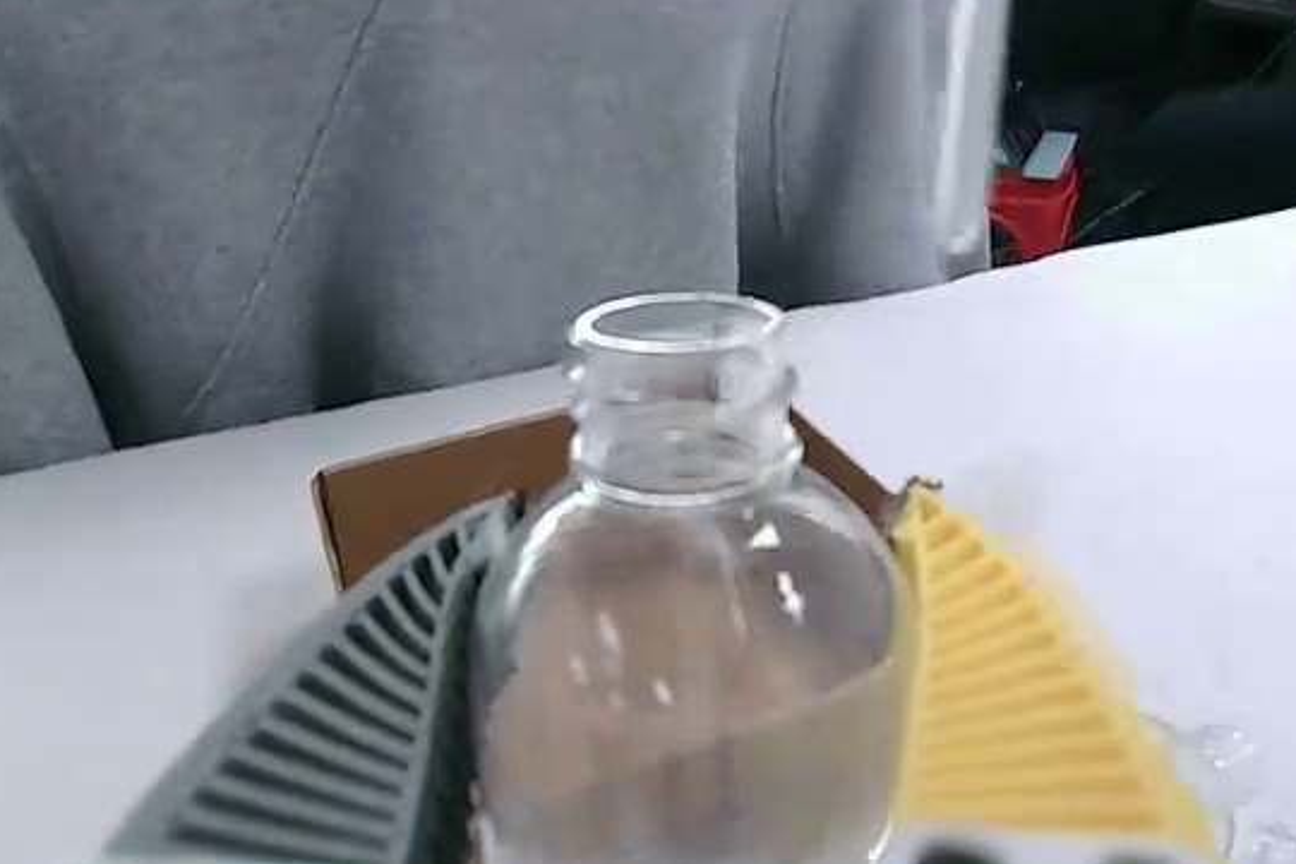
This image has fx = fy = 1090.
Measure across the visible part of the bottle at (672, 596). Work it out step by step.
Actual size ≈ 3.9 cm
Opposite edges: (481, 596), (898, 596)
Apparent size = 898 - 481 = 417 px
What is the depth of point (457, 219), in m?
0.46
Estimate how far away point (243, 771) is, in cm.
8.3
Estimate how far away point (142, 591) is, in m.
0.36
